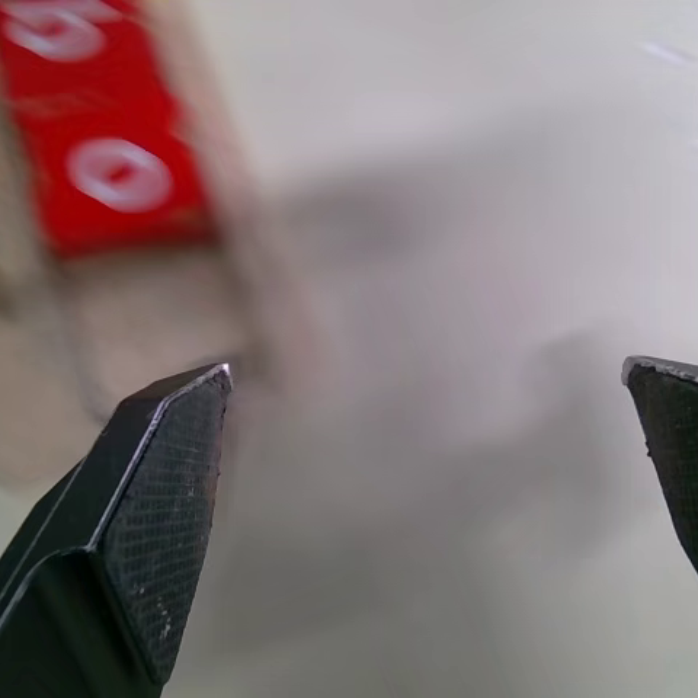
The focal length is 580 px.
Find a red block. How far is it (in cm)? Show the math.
Position in the image: (98, 115)
Edge pixels: (23, 140), (175, 98)
Span in pixels = √((175 - 23)² + (140 - 98)²) = 158 px
True span ≈ 3.0 cm
Distance = focal length × true span / span in pixels = 580 × 3.0 / 158 = 11.0 cm
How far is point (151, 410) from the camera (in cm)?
7.4
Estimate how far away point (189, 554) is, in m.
0.078
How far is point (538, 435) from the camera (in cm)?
12.3
